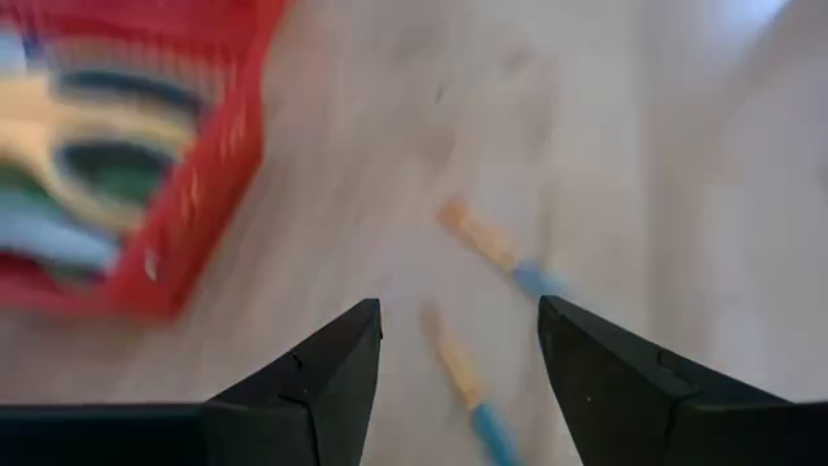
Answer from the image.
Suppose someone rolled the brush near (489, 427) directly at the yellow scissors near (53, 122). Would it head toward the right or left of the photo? left
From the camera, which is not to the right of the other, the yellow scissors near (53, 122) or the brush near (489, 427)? the yellow scissors
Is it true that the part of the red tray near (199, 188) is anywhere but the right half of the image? yes
